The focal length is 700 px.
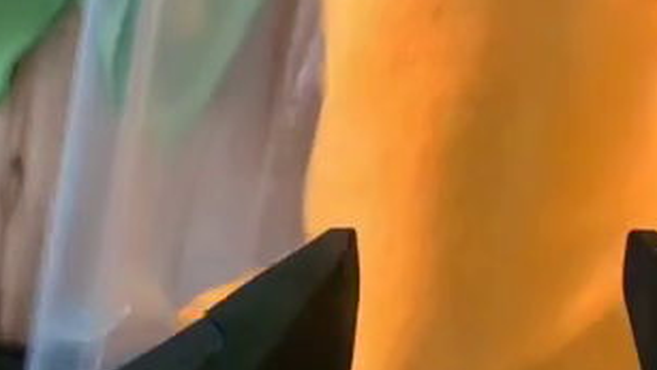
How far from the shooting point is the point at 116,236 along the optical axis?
307mm

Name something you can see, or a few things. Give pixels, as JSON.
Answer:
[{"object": "orange microfiber towel", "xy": [540, 120]}]

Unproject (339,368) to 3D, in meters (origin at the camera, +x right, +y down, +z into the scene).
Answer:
(0.002, 0.024, 0.094)

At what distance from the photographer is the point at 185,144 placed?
0.981 feet

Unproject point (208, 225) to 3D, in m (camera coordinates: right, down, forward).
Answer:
(-0.049, 0.017, 0.305)

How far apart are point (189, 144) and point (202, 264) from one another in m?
0.05

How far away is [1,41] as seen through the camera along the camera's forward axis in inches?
11.26

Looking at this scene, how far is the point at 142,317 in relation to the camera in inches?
12.29

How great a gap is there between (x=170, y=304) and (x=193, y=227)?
0.115ft

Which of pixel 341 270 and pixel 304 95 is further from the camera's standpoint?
pixel 304 95

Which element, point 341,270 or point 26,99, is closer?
point 341,270

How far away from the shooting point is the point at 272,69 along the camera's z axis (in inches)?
11.51

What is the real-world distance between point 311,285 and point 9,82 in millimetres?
251

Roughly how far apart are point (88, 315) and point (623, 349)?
0.22 meters

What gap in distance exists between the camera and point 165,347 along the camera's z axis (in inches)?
2.81

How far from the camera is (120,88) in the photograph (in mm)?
296

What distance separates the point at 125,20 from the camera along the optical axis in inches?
10.07
